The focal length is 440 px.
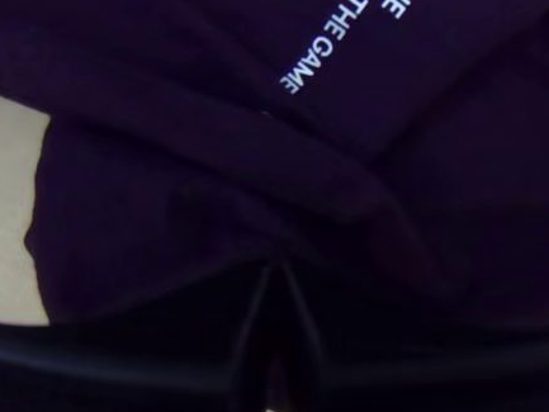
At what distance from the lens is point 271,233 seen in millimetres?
133

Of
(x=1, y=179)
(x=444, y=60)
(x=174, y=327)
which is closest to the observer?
(x=174, y=327)

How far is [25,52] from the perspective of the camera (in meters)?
0.127

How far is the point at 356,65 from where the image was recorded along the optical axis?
12.7 centimetres

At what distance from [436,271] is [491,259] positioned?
0.022 m

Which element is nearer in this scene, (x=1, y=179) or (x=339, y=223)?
(x=339, y=223)

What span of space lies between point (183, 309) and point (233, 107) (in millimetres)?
80

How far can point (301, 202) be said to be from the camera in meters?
0.130

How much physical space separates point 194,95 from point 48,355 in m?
0.102

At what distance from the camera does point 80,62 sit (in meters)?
0.129

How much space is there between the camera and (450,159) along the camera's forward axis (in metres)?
0.134

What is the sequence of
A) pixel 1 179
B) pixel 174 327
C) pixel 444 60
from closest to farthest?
pixel 174 327 → pixel 444 60 → pixel 1 179

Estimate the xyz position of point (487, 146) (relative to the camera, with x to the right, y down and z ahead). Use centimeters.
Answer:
(7.2, -1.9, 13.3)

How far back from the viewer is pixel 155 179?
135 millimetres

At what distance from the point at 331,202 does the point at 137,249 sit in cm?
6.3

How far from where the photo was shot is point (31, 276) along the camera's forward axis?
15.9cm

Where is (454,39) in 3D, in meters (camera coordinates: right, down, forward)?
(0.056, -0.050, 0.119)

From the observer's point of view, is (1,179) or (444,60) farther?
(1,179)

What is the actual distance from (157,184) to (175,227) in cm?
1.5

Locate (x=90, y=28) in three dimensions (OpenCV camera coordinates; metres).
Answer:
(-0.064, -0.060, 0.132)

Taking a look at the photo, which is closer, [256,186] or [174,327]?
[174,327]

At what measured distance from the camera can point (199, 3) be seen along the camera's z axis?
132 millimetres
